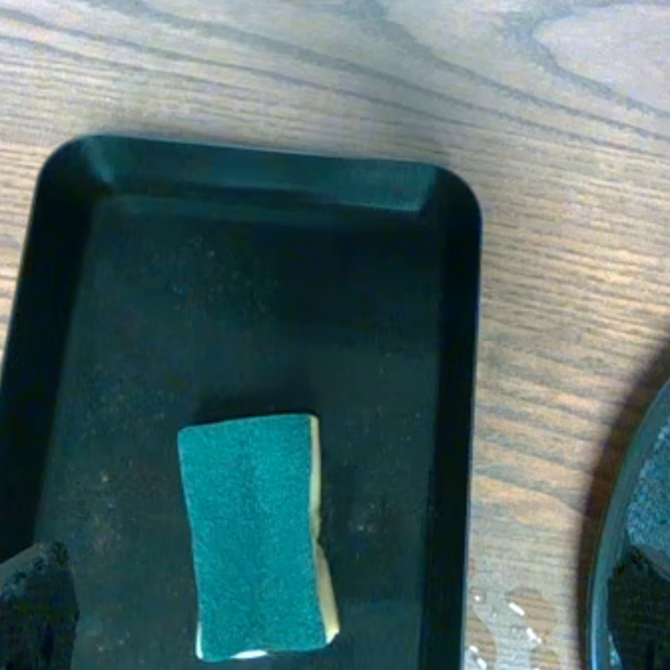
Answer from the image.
Operator: How long is the green sponge at (x=256, y=533) from one end to the other? A rough figure will do. Write numbers in words.
Robot: Four inches.
Operator: Which is farther from the spot the photo was taken from, the green sponge at (x=256, y=533) or the small rectangular black tray at (x=102, y=312)?
Robot: The small rectangular black tray.
Operator: How much is the width of the green sponge at (x=256, y=533)? A rough figure will do. Write numbers in words.
Robot: Two inches.
